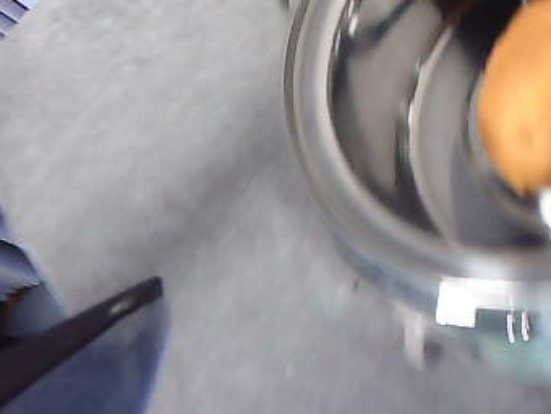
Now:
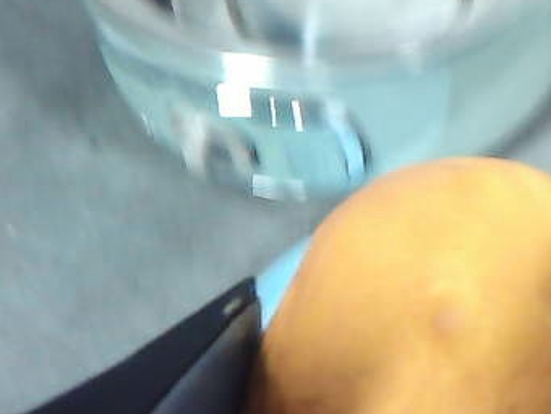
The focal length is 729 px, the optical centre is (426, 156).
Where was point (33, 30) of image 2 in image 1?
hidden
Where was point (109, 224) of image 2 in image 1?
[367, 372]
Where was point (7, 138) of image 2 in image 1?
[288, 278]
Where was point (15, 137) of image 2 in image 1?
[294, 277]
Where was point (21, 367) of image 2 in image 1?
out of view
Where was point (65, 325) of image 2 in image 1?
out of view
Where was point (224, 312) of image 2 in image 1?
on the gripper
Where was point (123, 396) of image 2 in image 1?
on the gripper
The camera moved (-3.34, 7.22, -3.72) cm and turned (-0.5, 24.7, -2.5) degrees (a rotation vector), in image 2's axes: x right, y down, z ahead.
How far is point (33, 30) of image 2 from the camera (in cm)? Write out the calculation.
In image 1: hidden, so can't triangulate
Estimated depth ≈ 43.2 cm
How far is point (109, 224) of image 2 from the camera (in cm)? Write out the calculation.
In image 1: (367, 372)
Lens distortion: small
With the camera's turn undone = (367, 372) rotated by (0.5, -24.7, 2.5) degrees = (6, 385)
Shift in y = 385 - 224 = 161 px
Pixels from centre = 385 - 156 = 229 px
Depth = (focal length * move down - pixels from centre * move ahead) / shift = (729 * 7.22 - 229 * (-3.72)) / 161 = (5263.38 - (-851.88)) / 161 = 6115.26 / 161 = 38.0 cm
